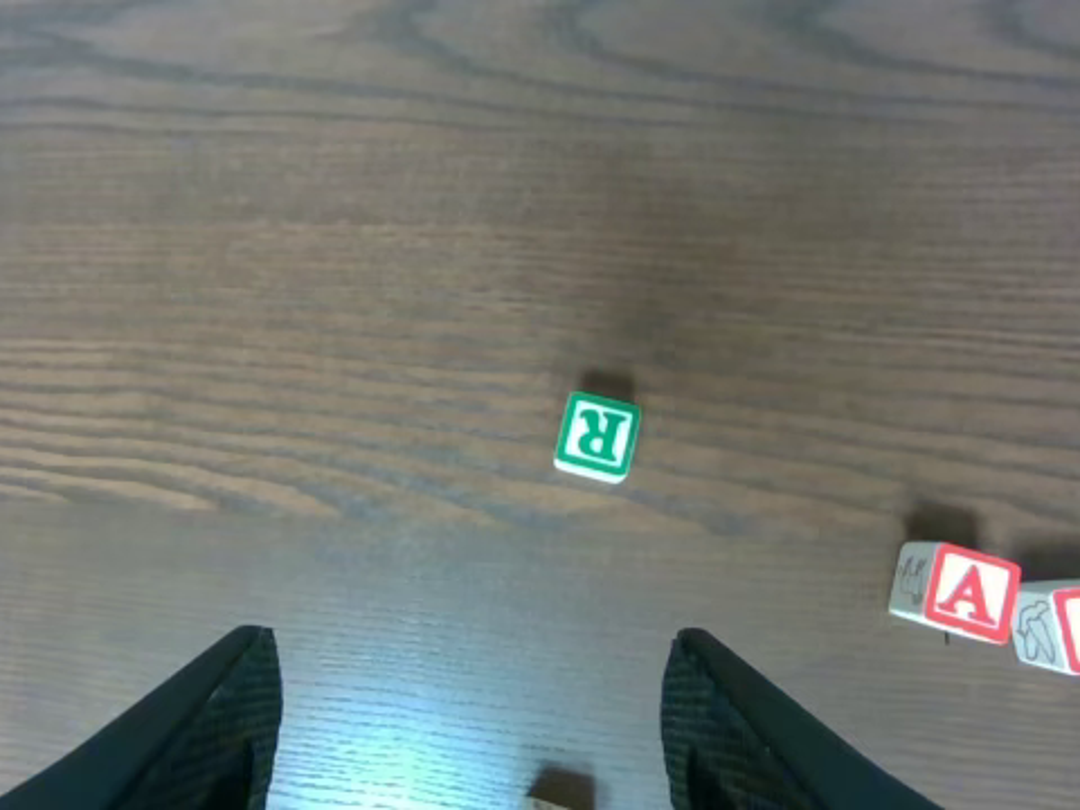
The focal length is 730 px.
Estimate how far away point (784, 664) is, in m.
0.298
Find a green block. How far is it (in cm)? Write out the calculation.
Pixel: (601, 419)
Edges: (588, 476), (607, 399)
Apparent size = √((607 − 588)² + (476 − 399)²) = 79 px
Actual size ≈ 3.2 cm
Distance = focal length × actual size / apparent size = 730 × 3.2 / 79 = 29.6 cm
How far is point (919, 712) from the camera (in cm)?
28.9
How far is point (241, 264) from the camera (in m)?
0.360
